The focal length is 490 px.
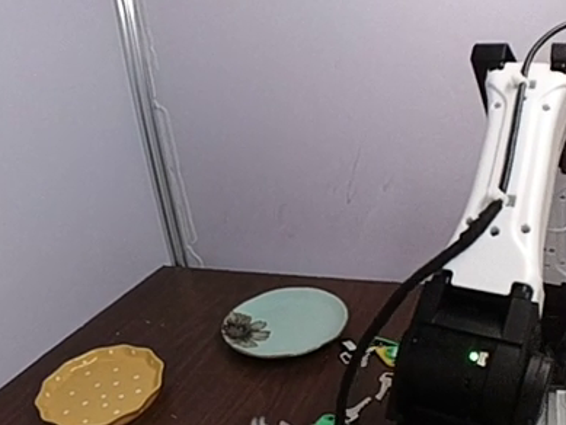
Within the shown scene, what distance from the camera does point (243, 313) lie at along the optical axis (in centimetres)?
78.8

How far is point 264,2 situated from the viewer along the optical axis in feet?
2.734

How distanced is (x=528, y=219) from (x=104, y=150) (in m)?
0.837

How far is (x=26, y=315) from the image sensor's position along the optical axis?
2.435 ft

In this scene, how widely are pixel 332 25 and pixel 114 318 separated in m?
0.658

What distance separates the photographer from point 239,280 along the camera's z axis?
3.108ft

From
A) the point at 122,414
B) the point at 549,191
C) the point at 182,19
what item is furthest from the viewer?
the point at 182,19

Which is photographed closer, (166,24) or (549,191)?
(549,191)

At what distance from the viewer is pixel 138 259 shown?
101.0 cm

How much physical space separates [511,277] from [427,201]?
2.011 ft

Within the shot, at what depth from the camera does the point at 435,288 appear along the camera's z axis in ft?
0.844

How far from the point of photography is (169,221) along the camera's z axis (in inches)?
42.64

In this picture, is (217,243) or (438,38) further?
(217,243)

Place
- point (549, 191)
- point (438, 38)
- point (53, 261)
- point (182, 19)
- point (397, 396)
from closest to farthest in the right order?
point (397, 396), point (549, 191), point (438, 38), point (53, 261), point (182, 19)

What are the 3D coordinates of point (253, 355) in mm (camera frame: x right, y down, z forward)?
(-42, 209, 693)

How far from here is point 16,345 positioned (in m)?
0.718

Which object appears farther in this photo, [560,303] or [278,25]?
[278,25]

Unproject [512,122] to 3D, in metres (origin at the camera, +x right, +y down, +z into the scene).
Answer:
(0.151, -0.061, 0.295)

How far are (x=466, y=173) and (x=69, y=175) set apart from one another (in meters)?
0.701

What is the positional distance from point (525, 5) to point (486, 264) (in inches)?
23.41

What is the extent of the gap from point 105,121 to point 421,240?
0.648 metres

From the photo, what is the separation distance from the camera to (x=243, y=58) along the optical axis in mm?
891

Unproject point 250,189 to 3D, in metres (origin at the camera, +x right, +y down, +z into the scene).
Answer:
(-0.064, -0.045, 0.985)
